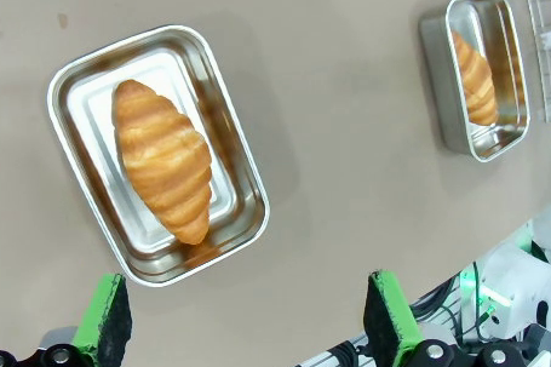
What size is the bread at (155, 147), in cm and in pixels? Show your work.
Physical span ≈ 12.4 cm
Edge pixels: (114, 94), (208, 214)
Apparent span = √((208 − 114)² + (214 − 94)²) = 152 px
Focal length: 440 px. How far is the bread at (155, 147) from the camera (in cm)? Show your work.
Depth = focal length × physical span ÷ apparent span = 440 × 12.4 ÷ 152 = 35.9 cm
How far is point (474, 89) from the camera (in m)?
0.427
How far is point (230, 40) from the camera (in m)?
0.379
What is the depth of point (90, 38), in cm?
33.9
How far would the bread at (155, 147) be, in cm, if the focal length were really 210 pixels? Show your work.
Depth = focal length × physical span ÷ apparent span = 210 × 12.4 ÷ 152 = 17.1 cm
